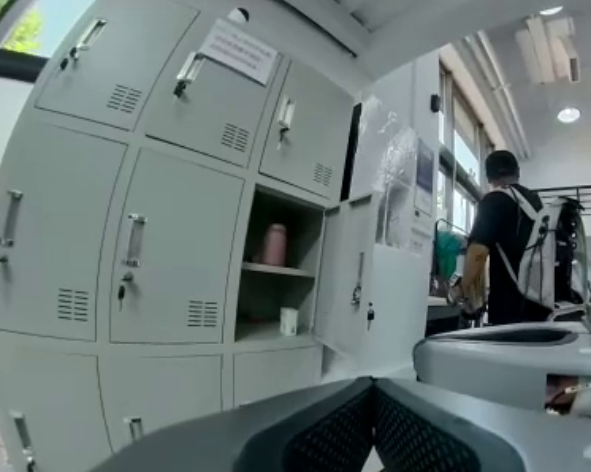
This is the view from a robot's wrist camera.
[request] Estimate depth: pixel (466, 79).
[reply] 3.28 m
[request] Estimate depth: the pink bottle near (274, 244).
[reply] 0.79 m
[request] Estimate depth: the small white cup near (287, 322).
[reply] 0.73 m
[request] Estimate depth: pixel (274, 285).
[reply] 1.12 m
[request] Estimate depth: pixel (438, 287).
[reply] 1.75 m
[request] Estimate depth: pixel (549, 92).
[reply] 2.89 m
[request] distance from camera to pixel (406, 46)?
[reply] 1.32 m
[request] Depth reading at pixel (436, 144)?
[reply] 2.15 m
